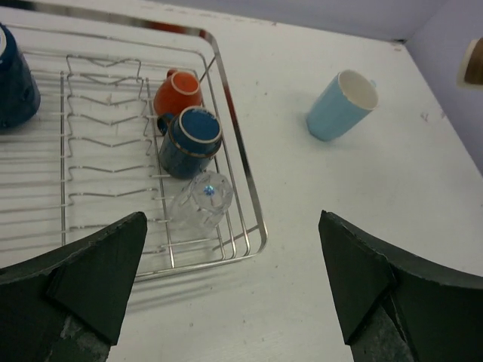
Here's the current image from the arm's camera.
Q1. If the gripper were directly over the light blue cup but should be over the orange mug near (179, 92), which way should it shift to correct the error, left or right?
[A] left
[B] right
A1. A

Q2. Suppose I flip the picture like a mirror. Where does the light blue cup land relative to the orange mug near (179, 92): left or right?
[A] right
[B] left
A2. B

Q3. Would the light blue cup need a longer hook than the navy mug near (192, 142) to pull it in to the camera?
[A] yes
[B] no
A3. A

Q4. Seen from the wrist camera, if the arm fetches the navy mug near (192, 142) and brings it back to the gripper's starting point, is the trip back a move to the left?
[A] yes
[B] no
A4. B

Q5. With view-space z negative in front of the camera, would the light blue cup or the navy mug near (192, 142) have a z of smaller magnitude? Pick the light blue cup or the navy mug near (192, 142).
[A] the navy mug
[B] the light blue cup
A5. A

